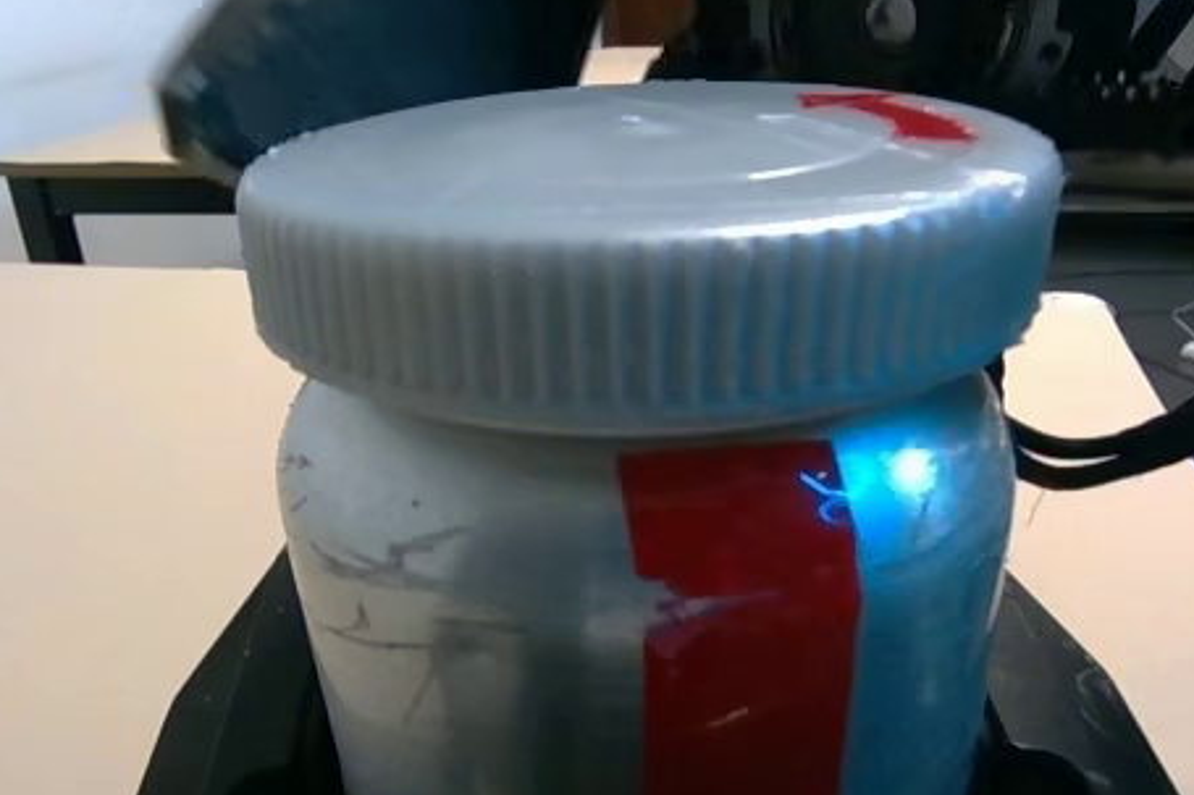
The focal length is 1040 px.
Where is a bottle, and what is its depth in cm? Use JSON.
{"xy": [646, 442], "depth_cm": 6.2}
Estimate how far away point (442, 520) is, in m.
0.065
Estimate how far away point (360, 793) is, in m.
0.082
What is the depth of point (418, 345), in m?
0.061
